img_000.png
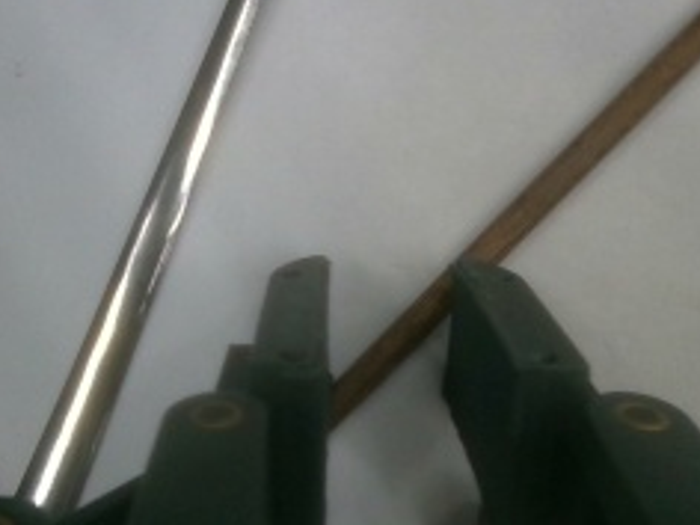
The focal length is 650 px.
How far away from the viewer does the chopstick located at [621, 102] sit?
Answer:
11.8 centimeters
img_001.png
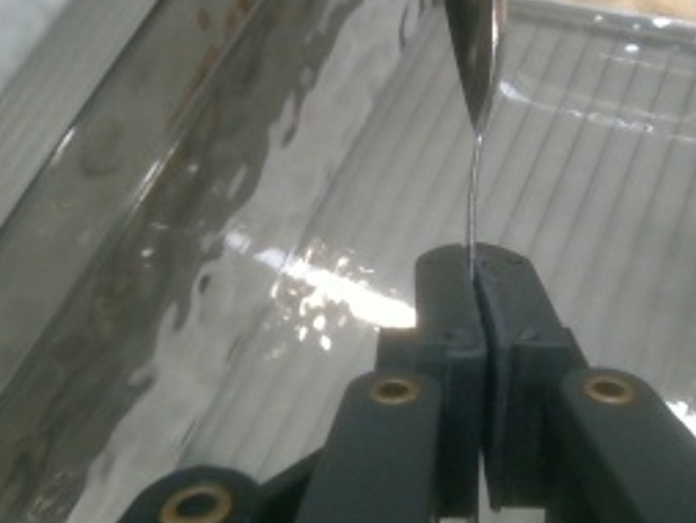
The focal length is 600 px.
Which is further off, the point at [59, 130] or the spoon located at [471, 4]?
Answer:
the point at [59, 130]
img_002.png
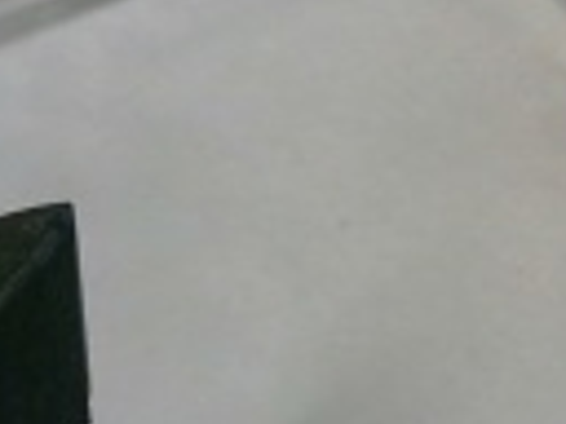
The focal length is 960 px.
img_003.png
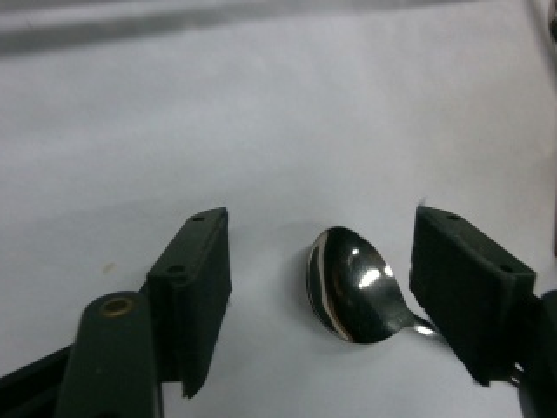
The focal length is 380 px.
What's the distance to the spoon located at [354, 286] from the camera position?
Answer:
11.8 centimeters
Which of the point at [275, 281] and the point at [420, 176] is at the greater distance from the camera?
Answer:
the point at [420, 176]
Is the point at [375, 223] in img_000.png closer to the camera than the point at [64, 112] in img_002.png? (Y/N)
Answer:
Y
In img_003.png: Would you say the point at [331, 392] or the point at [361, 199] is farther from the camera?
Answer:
the point at [361, 199]
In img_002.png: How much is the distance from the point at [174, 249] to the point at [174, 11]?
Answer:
6.6 centimeters
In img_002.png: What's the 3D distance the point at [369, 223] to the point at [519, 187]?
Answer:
3.7 centimeters
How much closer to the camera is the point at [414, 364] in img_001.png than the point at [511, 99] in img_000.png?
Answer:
3.9 centimeters
